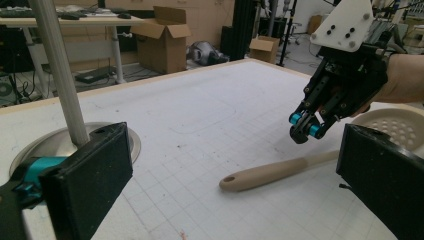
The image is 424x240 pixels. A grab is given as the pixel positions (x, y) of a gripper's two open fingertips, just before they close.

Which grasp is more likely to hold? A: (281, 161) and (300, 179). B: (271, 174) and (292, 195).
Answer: A

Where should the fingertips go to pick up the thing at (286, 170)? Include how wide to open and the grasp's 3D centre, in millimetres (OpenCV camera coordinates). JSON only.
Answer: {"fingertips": [[261, 162], [289, 188]], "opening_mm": 53, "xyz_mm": [81, 71, 281]}

